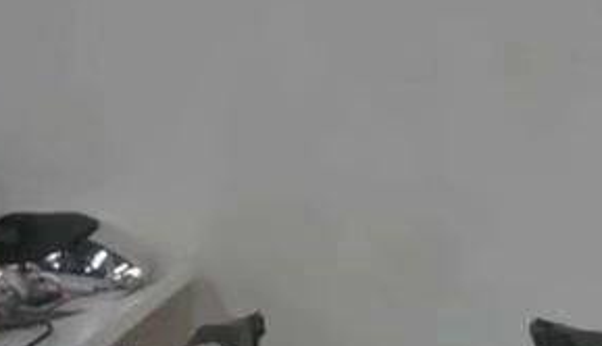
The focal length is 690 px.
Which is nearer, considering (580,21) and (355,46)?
(580,21)

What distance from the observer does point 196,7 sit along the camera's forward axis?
0.756m

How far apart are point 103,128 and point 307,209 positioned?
25.3 cm

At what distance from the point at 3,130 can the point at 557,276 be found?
650 millimetres

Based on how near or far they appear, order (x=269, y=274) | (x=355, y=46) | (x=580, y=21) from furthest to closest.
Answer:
1. (x=269, y=274)
2. (x=355, y=46)
3. (x=580, y=21)

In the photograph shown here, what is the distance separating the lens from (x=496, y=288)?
714 mm

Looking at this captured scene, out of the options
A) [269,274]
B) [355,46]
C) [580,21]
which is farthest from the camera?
[269,274]

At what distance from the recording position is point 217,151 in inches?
30.41

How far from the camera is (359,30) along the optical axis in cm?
71.3

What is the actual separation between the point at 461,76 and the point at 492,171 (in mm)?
104

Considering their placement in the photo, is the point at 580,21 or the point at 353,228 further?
the point at 353,228

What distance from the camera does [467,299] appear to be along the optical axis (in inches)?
28.48

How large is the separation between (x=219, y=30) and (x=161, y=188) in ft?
0.624

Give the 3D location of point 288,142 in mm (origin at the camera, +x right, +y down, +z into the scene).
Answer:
(-12, -33, 750)

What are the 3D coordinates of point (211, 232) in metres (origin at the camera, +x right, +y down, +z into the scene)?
(-0.098, 0.066, 0.789)

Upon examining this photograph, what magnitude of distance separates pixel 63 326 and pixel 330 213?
283mm

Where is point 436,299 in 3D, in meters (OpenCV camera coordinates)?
(0.147, 0.136, 0.732)

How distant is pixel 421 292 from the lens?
736mm

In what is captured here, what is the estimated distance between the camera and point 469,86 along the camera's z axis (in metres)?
0.691

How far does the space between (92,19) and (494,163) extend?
471mm

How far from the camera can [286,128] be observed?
74.8cm

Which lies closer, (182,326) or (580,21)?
(580,21)

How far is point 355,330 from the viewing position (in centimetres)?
76.1
